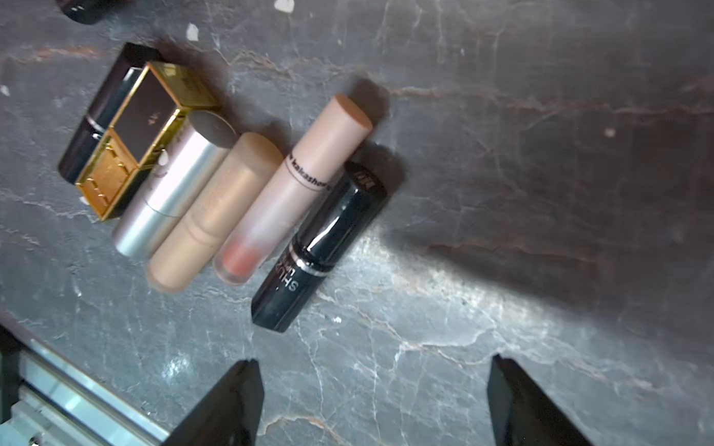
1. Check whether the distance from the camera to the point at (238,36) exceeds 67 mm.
Yes.
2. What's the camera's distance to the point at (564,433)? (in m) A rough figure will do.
0.07 m.
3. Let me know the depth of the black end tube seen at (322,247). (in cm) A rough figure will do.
13 cm.
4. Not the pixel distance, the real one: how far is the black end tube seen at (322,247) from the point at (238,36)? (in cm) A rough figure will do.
9 cm.
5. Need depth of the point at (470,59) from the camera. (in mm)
115 mm.
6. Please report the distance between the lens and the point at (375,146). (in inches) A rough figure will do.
5 in.
